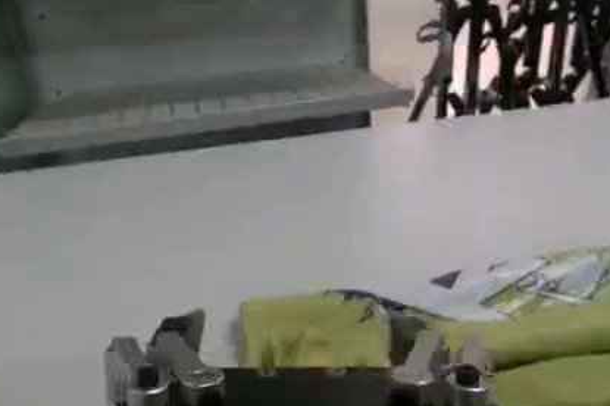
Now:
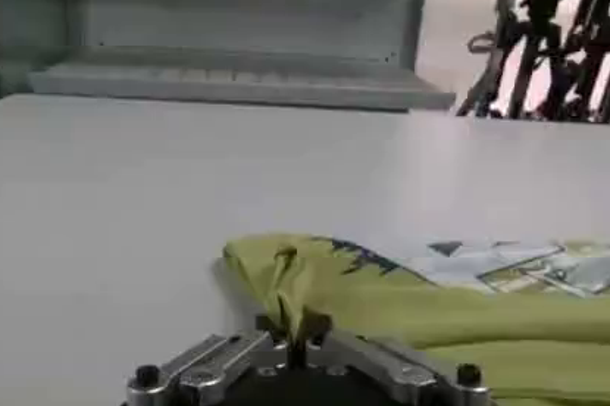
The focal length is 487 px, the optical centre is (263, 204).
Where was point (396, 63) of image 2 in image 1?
[350, 65]
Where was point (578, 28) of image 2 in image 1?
[515, 7]
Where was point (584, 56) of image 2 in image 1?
[525, 30]
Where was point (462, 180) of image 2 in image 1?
[442, 194]
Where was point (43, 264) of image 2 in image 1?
[76, 369]
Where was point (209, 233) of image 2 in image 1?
[223, 301]
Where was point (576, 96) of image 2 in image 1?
[525, 68]
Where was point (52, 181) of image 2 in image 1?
[58, 272]
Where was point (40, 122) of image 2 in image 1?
[27, 204]
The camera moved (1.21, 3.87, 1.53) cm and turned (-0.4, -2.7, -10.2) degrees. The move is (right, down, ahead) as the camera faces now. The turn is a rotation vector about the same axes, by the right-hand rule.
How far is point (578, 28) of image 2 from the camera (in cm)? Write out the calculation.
Match in image 1: (515, 7)
Lens distortion: small
Without the rotation = (515, 7) rotated by (0.4, 2.7, 10.2) degrees = (578, 49)
Parallax in y = 49 - 28 = 21 px
Pixels from centre = 49 - 204 = -155 px
Depth = (focal length * move down - pixels from centre * move ahead) / parallax = (487 * 3.87 - (-155) * 1.53) / 21 = (1884.69 - (-237.15)) / 21 = 2121.84 / 21 = 101.0 cm
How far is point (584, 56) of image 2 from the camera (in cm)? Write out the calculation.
Match in image 1: (525, 30)
Lens distortion: small
Without the rotation = (525, 30) rotated by (0.4, 2.7, 10.2) degrees = (584, 74)
Parallax in y = 74 - 56 = 18 px
Pixels from centre = 74 - 204 = -130 px
Depth = (focal length * move down - pixels from centre * move ahead) / parallax = (487 * 3.87 - (-130) * 1.53) / 18 = (1884.69 - (-198.9)) / 18 = 2083.59 / 18 = 115.8 cm
